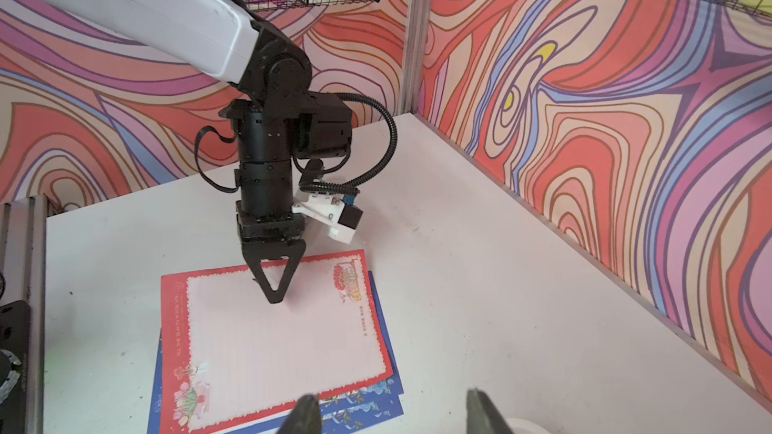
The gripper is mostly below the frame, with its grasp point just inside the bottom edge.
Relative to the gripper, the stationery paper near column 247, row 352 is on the left.
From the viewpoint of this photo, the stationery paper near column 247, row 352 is 16.8 in away.
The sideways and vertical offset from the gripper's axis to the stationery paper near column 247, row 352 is 7.2 in left and 9.6 in down.
